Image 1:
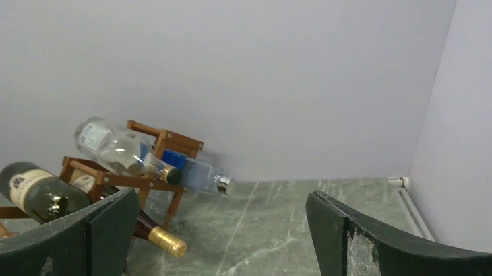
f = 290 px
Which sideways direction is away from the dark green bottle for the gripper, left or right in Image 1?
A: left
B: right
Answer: B
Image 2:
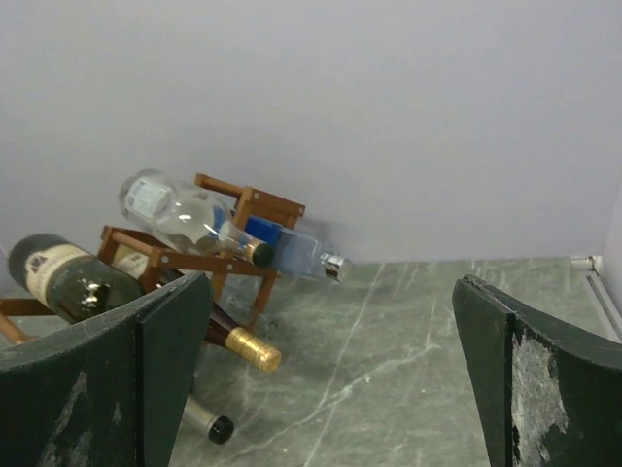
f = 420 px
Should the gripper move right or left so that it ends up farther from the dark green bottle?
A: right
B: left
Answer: A
